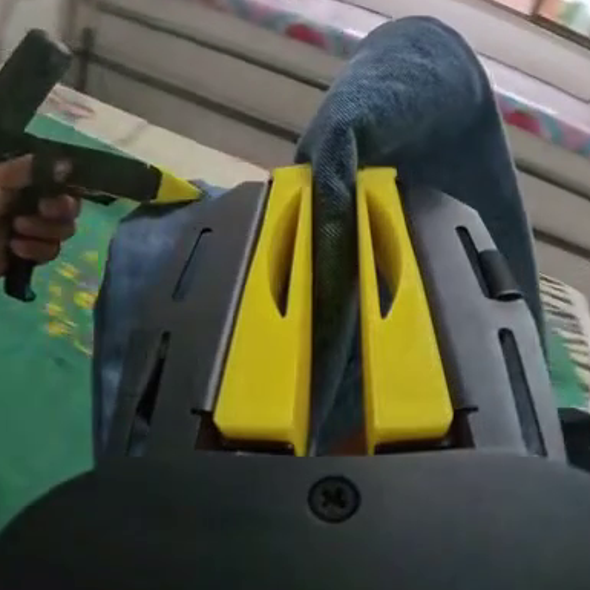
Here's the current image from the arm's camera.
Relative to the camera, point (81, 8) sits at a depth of 1.6 m.
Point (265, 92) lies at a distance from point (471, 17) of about 2.1 m.
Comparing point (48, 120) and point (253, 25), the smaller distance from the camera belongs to point (48, 120).
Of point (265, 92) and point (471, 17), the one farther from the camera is point (471, 17).
